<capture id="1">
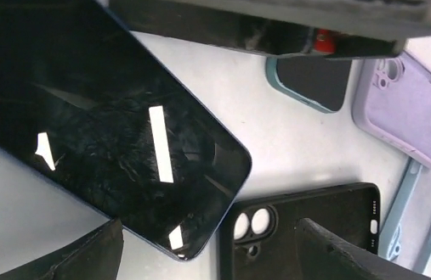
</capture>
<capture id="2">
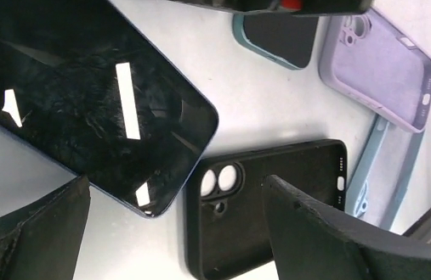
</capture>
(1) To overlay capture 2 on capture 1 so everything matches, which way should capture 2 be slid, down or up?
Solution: Down.
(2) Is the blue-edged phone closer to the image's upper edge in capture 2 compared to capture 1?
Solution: Yes.
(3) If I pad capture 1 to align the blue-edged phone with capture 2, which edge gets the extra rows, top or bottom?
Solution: Bottom.
